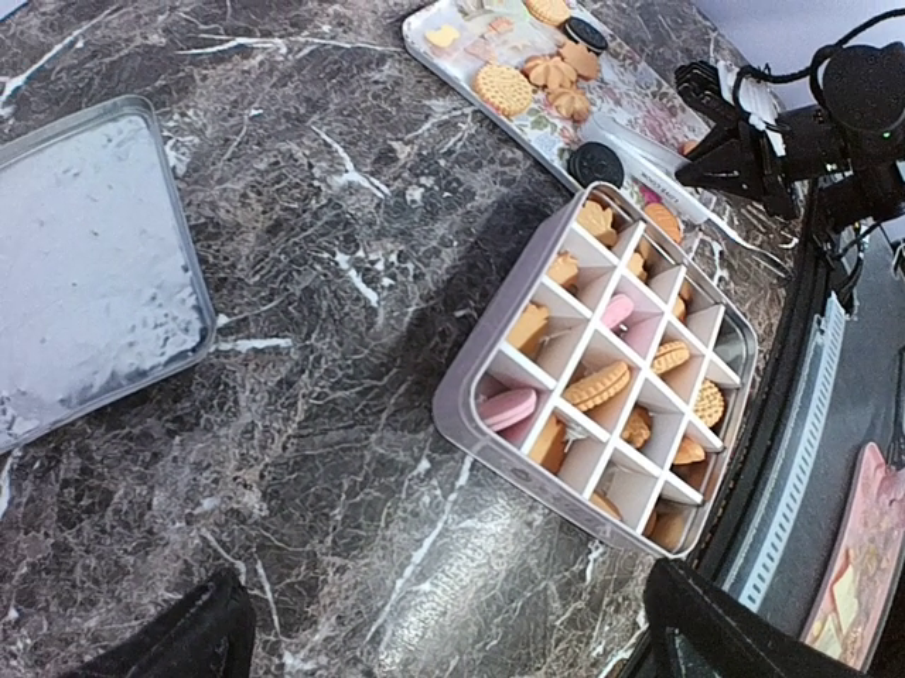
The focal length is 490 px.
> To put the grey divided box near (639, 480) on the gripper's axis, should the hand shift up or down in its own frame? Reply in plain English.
Shift down.
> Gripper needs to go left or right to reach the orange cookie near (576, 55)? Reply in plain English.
For the orange cookie near (576, 55), it's right.
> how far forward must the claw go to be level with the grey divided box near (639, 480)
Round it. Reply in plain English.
Roughly 15 centimetres ahead of the tips.
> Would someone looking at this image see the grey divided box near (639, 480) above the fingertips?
Yes.
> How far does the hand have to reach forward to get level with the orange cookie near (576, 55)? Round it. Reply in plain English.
37 centimetres more.
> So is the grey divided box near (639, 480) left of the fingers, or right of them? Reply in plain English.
Going by the photo, right.
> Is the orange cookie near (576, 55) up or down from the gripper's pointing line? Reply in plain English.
It's up in the gripper's frame.
